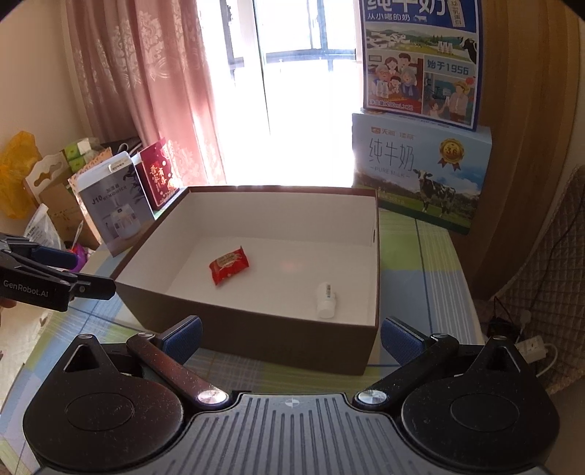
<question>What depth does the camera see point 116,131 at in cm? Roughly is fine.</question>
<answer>Approx. 148 cm.</answer>
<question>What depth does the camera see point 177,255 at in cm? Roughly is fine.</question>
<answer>Approx. 47 cm.</answer>
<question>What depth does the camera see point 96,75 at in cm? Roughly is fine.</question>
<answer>Approx. 119 cm.</answer>
